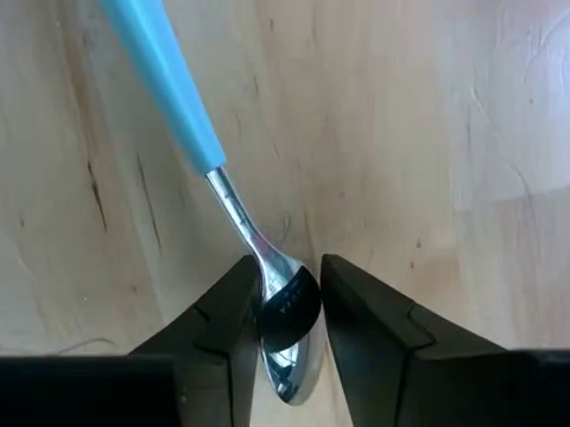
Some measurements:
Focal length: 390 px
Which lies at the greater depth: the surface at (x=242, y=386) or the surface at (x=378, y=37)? The surface at (x=378, y=37) sits farther back.
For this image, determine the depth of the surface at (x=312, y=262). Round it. It's 11 centimetres away.
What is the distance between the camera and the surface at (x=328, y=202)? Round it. Close to 11 centimetres.
